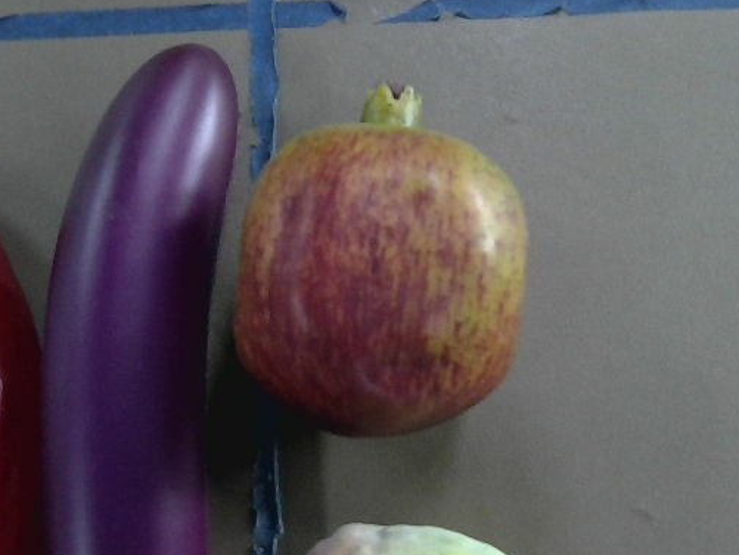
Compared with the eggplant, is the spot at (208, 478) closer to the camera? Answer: Nope
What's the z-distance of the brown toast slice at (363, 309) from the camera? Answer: No brown toast slice in this image
